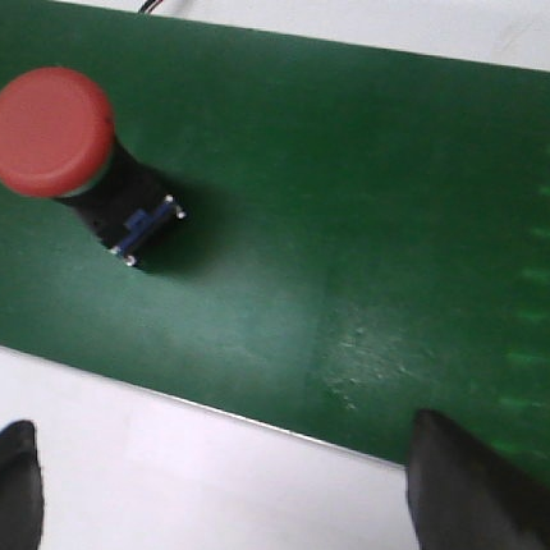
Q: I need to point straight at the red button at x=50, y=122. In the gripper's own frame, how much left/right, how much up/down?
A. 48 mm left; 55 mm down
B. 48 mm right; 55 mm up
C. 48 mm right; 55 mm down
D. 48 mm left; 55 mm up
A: D
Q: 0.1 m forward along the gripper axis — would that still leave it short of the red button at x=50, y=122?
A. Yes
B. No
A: B
